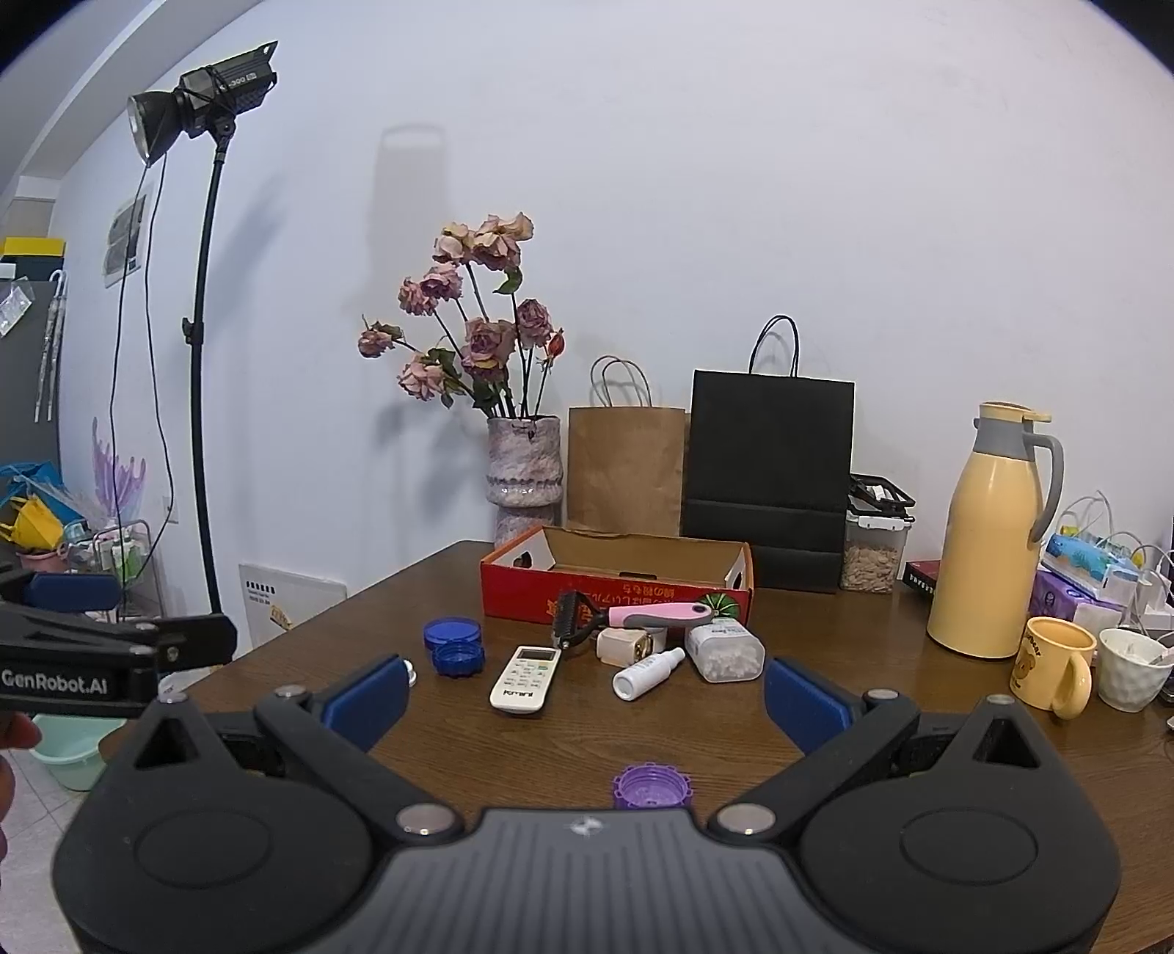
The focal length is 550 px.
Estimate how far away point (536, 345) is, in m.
0.783
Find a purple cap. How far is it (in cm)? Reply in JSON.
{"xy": [642, 787], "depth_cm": 35.5}
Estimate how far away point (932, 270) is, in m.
0.732
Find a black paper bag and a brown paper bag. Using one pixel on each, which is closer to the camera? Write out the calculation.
Black paper bag: at (768, 455), depth ≈ 78.6 cm
Brown paper bag: at (625, 455), depth ≈ 89.5 cm
Comparison: 78.6 < 89.5
Answer: black paper bag
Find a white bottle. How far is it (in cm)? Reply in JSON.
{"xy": [629, 684], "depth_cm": 48.6}
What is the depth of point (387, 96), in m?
0.916
